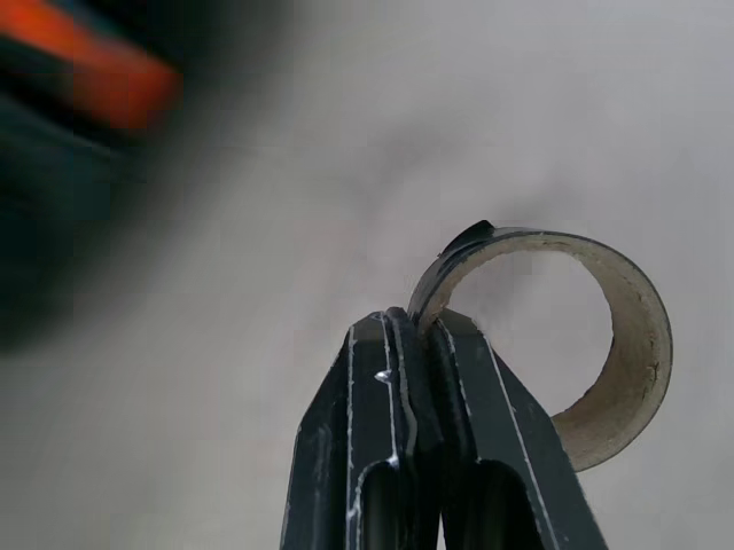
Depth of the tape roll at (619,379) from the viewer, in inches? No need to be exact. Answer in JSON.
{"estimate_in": 4}
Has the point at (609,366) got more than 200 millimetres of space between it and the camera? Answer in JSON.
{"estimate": false}
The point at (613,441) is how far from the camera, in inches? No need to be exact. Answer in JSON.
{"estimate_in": 4}
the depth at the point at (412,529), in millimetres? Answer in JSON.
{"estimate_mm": 60}
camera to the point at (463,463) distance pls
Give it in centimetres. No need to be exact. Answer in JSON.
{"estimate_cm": 6}
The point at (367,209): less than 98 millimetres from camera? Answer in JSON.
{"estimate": false}
